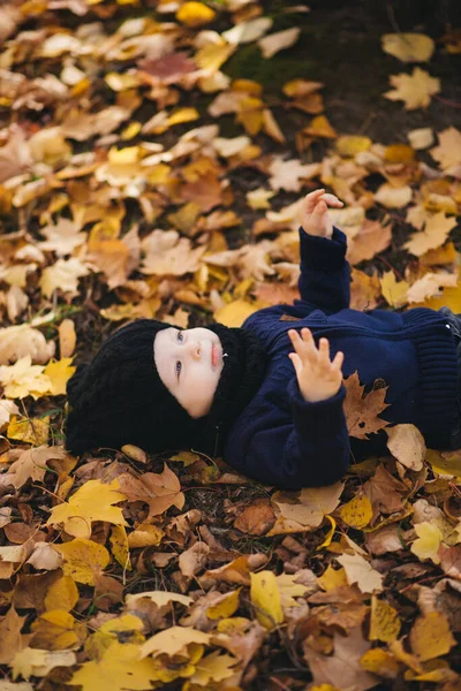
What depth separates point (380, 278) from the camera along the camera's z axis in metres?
3.25

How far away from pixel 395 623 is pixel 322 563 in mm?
334

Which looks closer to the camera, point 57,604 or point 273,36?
point 57,604

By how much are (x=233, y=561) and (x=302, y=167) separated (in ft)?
7.38

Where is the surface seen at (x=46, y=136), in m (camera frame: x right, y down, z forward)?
(-1.10, -1.25, 4.19)

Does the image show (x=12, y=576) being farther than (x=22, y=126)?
No

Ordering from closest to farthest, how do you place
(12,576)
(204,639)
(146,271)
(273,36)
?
(204,639) < (12,576) < (146,271) < (273,36)

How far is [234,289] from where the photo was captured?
3.33 m

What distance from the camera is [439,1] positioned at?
3.90m

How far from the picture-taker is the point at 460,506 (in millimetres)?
2311

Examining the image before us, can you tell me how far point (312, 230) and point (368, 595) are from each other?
1400 mm

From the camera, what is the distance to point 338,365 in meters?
2.05

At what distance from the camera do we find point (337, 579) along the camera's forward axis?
6.89 ft

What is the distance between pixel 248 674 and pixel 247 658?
0.04 metres

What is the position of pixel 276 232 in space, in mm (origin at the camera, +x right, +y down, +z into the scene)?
(232, -577, 3561)

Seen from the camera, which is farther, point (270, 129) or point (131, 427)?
point (270, 129)

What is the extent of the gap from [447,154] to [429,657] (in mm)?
2567

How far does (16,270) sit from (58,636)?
2.00m

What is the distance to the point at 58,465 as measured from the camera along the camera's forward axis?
2678 millimetres

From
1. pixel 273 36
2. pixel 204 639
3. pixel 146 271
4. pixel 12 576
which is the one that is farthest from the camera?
pixel 273 36

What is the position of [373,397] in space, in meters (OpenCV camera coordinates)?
(0.50, 0.18, 2.44)

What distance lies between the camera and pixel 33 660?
6.43 feet

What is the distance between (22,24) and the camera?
495 centimetres
